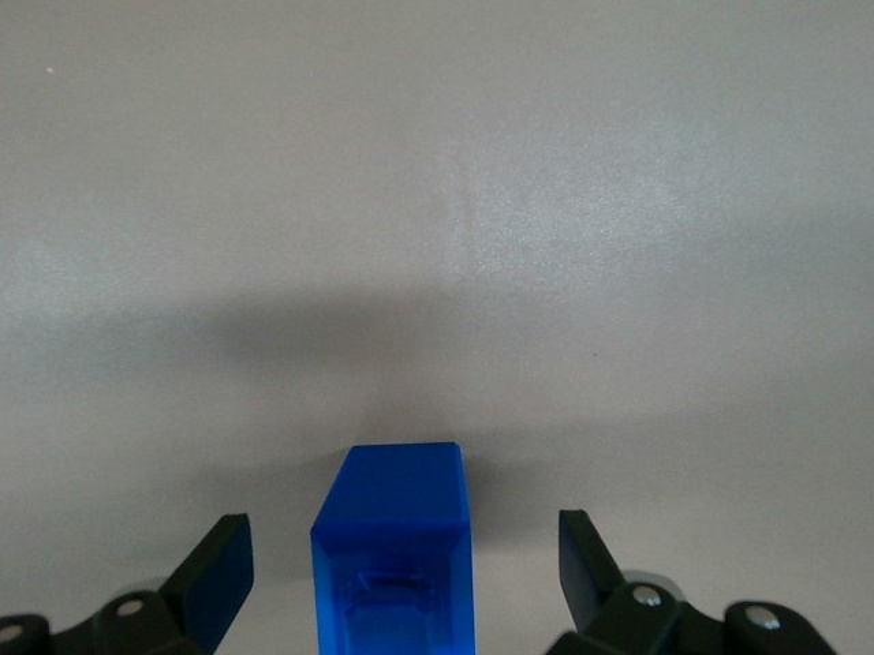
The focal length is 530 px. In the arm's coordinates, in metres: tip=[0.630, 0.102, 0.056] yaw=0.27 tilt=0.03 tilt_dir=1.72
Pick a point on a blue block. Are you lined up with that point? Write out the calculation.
Blue block: at (389, 535)
Going straight down, the gripper lands at: (410, 508)
Offset right in the picture ≈ -0.005 m
Offset up in the picture ≈ -0.004 m
Picture right, in the arm's axes = (cos(yaw), sin(yaw)) = (cos(0.27), sin(0.27)) = (0.964, 0.267)
Picture up, in the arm's axes = (-sin(yaw), cos(yaw)) = (-0.267, 0.964)
Move = offset right · picture right + offset up · picture up = -0.005 · (0.964, 0.267) + (-0.004) · (-0.267, 0.964) = (-0.004, -0.005) m
New position = tip + move = (0.630, 0.102) + (-0.004, -0.005) = (0.626, 0.097) m
Distance to move = √((-0.004)² + (-0.005)²) = 0.006 m
Lined up (within 0.02 m)? 0.006 < 0.02, so yes
